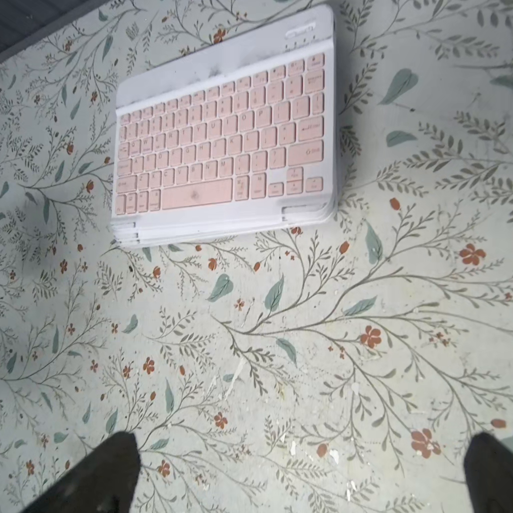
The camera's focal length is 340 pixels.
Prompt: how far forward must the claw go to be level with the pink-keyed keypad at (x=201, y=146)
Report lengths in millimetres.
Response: 266 mm forward.

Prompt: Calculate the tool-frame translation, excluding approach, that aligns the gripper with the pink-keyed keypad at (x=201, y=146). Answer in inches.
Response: You'd move 3.9 in to the left and 1.4 in up.

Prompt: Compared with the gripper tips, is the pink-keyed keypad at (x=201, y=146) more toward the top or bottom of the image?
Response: The pink-keyed keypad at (x=201, y=146) is nearer the top of the image than the gripper tips.

